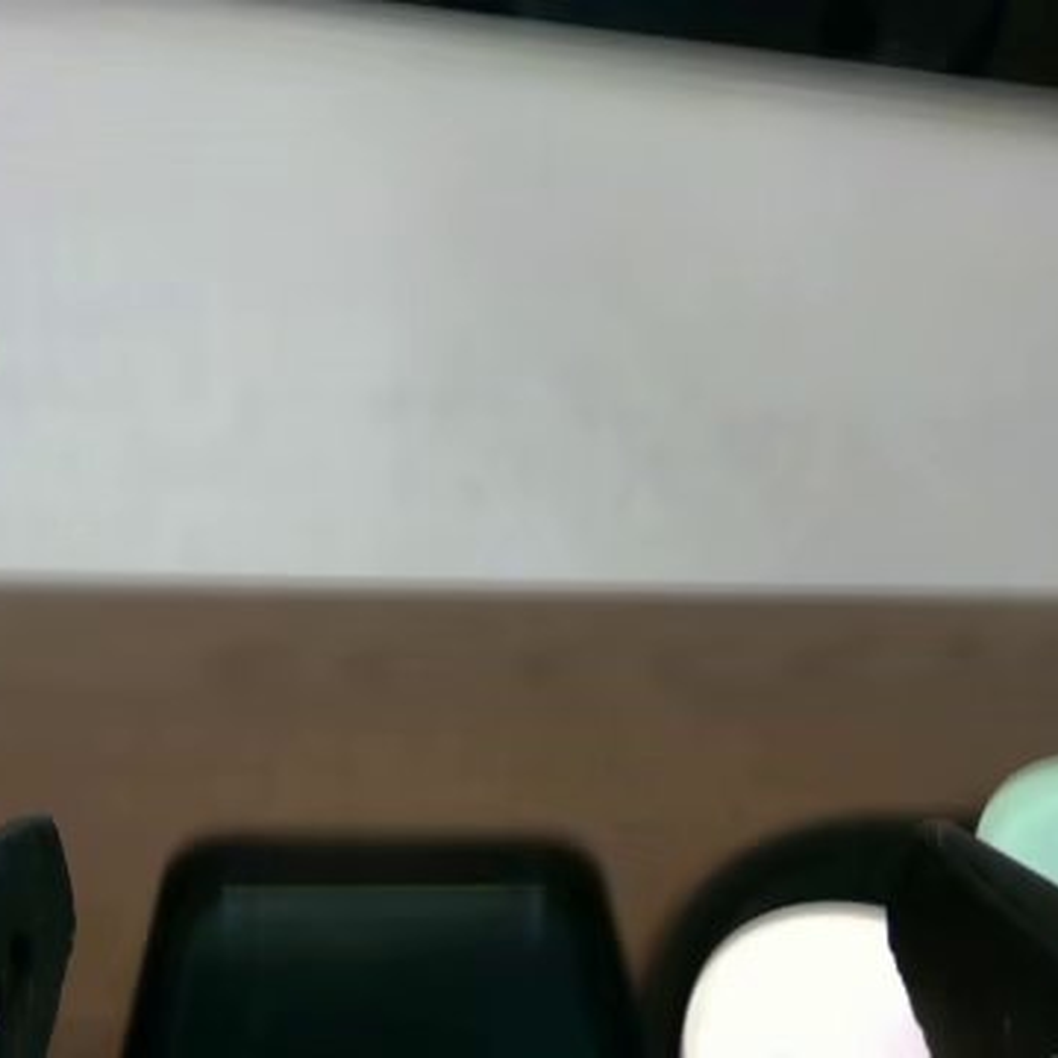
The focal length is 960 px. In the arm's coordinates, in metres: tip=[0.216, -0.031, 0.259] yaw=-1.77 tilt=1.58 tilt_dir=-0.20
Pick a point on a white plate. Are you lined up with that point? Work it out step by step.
White plate: pixel (797, 983)
Going straight down, the gripper lands: below the image
Offset right in the image ≈ 0.167 m
Offset up in the image ≈ 0.214 m
Image right, in the arm's axes = (cos(yaw), sin(yaw)) = (cos(-1.77), sin(-1.77)) = (-0.198, -0.980)
Image up, in the arm's axes = (-sin(yaw), cos(yaw)) = (0.980, -0.198)
Move = offset right * image right + offset up * image up = 0.167 * (-0.198, -0.980) + 0.214 * (0.980, -0.198) = (0.177, -0.206) m
Goal = tip + move = (0.216, -0.031) + (0.177, -0.206) = (0.393, -0.237) m
Distance to move = sqrt(0.177^2 + (-0.206)^2) = 0.272 m
Lined up (within 0.02 m)? 0.272 >= 0.02, so no
